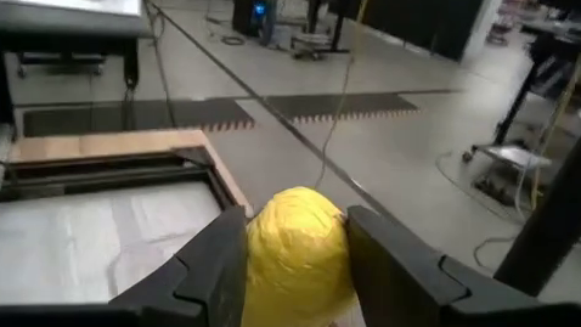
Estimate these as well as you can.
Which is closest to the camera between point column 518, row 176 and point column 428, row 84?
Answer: Point column 518, row 176 is nearer the lens.
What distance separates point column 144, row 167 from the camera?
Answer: The camera is 0.58 metres from point column 144, row 167.
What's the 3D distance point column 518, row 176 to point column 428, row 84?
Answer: Just about 1.92 metres.
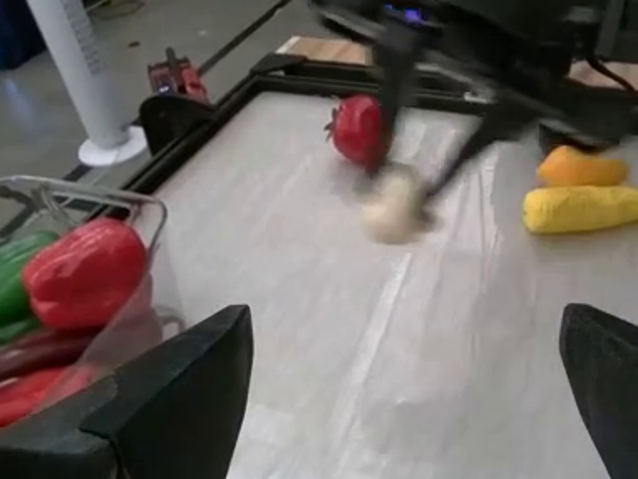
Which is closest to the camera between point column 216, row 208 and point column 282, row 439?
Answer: Point column 282, row 439 is nearer the lens.
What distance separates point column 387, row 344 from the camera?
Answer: The camera is 0.40 metres from point column 387, row 344.
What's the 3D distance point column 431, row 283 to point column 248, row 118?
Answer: Just about 0.36 metres.
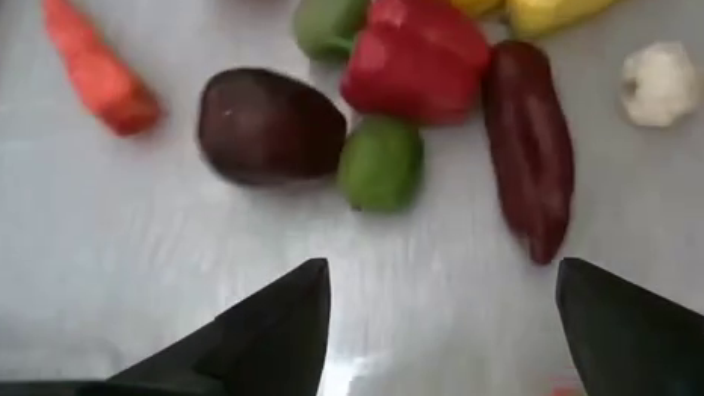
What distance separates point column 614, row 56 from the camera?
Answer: The camera is 0.28 metres from point column 614, row 56.
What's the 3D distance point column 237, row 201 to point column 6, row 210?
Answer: Just about 0.14 metres.
